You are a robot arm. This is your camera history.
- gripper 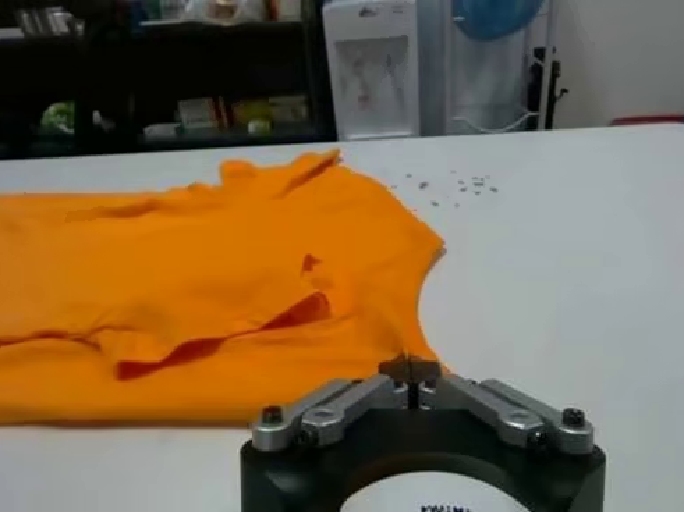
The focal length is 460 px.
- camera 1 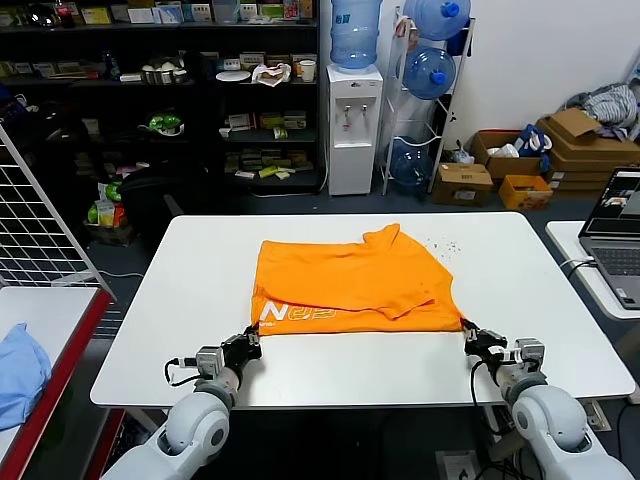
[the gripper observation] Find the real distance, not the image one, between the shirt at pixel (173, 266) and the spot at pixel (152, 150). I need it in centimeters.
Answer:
The shirt at pixel (173, 266) and the spot at pixel (152, 150) are 160.4 cm apart.
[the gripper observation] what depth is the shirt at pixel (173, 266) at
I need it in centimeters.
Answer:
The photo places the shirt at pixel (173, 266) at a depth of 37.8 cm.
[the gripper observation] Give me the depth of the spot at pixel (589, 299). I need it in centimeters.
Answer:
The camera's distance to the spot at pixel (589, 299) comes out to 28.1 cm.
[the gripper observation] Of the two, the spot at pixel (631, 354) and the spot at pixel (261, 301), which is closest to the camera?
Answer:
The nearer to the camera, of the spot at pixel (631, 354) and the spot at pixel (261, 301), is the spot at pixel (631, 354).
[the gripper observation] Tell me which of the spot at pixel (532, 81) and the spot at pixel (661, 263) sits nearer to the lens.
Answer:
Weighing the spot at pixel (532, 81) against the spot at pixel (661, 263) for camera distance, the nearer is the spot at pixel (661, 263).
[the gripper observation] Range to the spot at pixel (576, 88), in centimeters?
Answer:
The photo places the spot at pixel (576, 88) at a depth of 180.3 cm.
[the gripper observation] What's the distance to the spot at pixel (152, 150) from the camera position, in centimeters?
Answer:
The estimated depth of the spot at pixel (152, 150) from the camera is 181.5 cm.
